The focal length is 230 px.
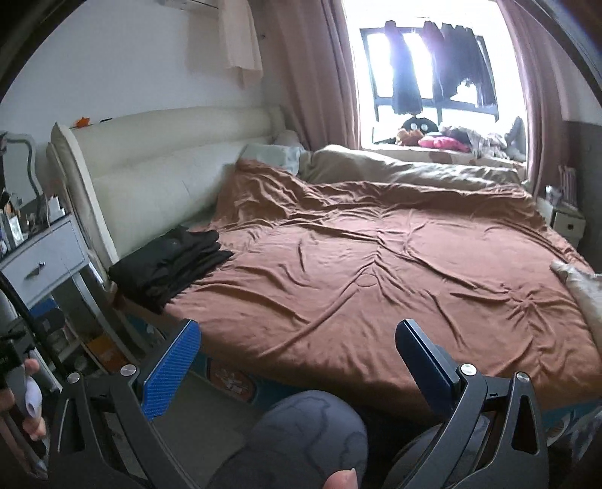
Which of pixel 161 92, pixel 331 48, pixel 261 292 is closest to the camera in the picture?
pixel 261 292

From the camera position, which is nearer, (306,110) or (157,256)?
(157,256)

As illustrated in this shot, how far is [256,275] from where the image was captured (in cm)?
53.1

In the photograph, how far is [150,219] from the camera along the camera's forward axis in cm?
82.5

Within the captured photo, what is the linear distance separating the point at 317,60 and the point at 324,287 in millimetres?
1834

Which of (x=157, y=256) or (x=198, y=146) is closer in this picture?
(x=157, y=256)

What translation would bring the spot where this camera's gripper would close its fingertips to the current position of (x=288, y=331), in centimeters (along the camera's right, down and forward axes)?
(-1.2, 9.3, 23.7)

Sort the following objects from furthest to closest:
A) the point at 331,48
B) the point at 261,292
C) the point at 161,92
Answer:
1. the point at 331,48
2. the point at 161,92
3. the point at 261,292

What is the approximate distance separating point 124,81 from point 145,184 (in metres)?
0.559

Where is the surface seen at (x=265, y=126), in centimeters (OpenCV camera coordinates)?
(-23.2, -98.7, 169.2)

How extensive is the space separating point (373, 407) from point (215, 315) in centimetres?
31.1

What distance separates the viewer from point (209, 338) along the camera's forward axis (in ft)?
1.249

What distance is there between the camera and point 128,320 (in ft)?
1.961

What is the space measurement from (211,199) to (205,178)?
11.2 centimetres

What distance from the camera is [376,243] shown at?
2.038 ft

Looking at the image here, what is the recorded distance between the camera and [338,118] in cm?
162.5

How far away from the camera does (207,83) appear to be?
1.137 m

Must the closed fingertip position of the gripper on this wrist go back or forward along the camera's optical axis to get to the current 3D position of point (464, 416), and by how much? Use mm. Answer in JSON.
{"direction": "back", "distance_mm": 89}

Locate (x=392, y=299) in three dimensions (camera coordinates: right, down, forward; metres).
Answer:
(0.176, 0.090, 0.398)

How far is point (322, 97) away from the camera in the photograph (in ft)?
5.180

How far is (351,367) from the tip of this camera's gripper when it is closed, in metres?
0.215

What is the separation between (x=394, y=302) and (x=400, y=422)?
211 mm

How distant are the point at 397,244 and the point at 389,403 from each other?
0.436 metres

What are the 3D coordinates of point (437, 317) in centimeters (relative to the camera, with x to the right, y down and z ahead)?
(23.9, 11.2, 33.5)

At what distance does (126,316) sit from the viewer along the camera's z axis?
58.4 centimetres

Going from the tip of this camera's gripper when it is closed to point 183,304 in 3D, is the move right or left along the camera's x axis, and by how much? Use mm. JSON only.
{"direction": "left", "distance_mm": 235}

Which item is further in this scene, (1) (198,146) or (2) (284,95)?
(2) (284,95)
